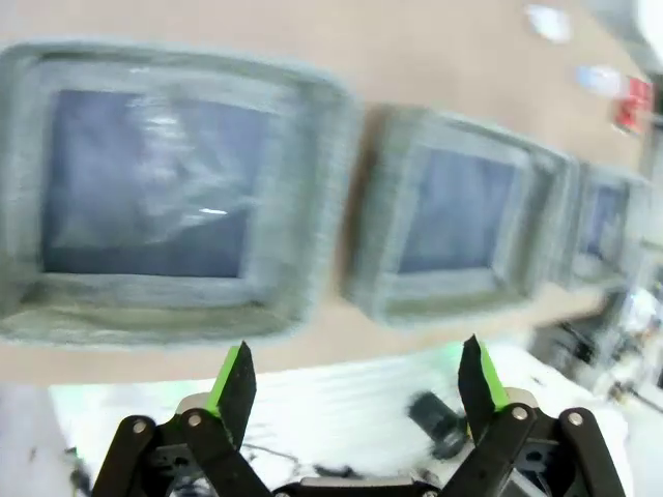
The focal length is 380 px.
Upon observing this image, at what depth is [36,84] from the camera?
214mm

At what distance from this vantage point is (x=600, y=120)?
55.3 centimetres

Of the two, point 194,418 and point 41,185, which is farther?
point 41,185

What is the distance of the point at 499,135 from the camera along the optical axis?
0.368m

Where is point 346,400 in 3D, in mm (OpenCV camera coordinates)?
(21, 282, 690)

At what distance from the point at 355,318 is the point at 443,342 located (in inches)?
6.89

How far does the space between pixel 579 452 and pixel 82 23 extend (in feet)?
1.332

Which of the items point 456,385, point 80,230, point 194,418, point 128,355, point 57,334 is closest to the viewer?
point 194,418

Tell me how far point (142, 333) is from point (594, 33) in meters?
0.803

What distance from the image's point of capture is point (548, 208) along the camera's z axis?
1.507 feet

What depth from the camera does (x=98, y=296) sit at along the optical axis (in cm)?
29.9

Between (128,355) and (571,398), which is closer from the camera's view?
(128,355)

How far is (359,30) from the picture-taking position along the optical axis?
33.1cm

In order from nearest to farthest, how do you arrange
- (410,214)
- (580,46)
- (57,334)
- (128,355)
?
(57,334) → (128,355) → (410,214) → (580,46)

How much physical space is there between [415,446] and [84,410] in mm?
761

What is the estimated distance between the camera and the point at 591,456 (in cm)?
7.0

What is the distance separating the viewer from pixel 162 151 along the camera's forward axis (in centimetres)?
29.2

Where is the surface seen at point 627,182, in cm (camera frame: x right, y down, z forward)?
(59.9, -14.7, 59.7)

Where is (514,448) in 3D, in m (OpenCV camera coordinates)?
(0.047, 0.051, 0.082)

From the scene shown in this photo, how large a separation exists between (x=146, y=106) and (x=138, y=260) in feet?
0.453

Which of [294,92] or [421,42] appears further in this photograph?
[421,42]

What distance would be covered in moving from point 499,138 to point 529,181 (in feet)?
0.394

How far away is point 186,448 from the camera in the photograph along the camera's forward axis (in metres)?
0.085
